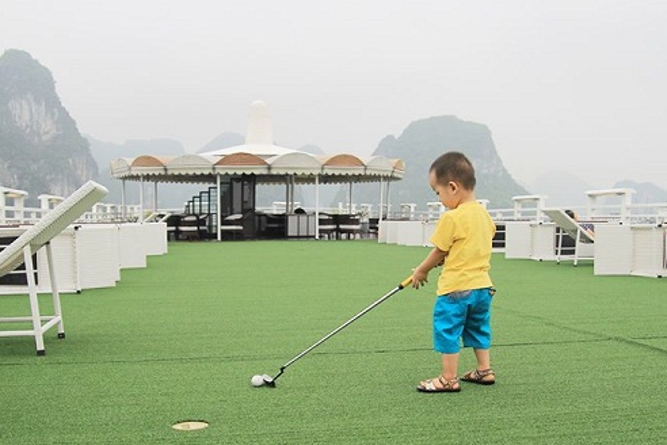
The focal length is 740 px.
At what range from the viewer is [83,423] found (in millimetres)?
2481

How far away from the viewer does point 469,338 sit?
3.13m

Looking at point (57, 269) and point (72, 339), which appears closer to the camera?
point (72, 339)

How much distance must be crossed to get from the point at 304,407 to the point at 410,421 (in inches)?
16.2

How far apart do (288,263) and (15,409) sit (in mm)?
8627

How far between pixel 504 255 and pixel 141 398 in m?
11.5

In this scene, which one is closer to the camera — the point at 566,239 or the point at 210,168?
the point at 566,239

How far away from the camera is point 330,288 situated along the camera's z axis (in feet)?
24.3

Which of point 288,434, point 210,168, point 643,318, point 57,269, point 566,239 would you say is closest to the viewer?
point 288,434

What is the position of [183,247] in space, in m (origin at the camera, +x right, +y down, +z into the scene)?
(-3.62, 0.61, 17.76)

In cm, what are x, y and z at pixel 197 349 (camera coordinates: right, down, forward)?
(-74, 69, 395)

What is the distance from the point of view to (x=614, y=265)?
953cm

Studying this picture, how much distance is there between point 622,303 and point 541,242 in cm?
654

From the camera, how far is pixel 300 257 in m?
13.2

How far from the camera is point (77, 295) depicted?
694cm

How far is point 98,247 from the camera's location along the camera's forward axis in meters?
7.63

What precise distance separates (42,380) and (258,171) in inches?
802

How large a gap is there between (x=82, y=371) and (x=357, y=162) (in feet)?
69.5

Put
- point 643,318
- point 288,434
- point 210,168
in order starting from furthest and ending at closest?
1. point 210,168
2. point 643,318
3. point 288,434

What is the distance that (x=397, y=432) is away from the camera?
239 centimetres

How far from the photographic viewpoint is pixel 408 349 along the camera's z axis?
13.0 feet

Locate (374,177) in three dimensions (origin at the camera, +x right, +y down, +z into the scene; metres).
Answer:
(1.49, -1.63, 26.78)
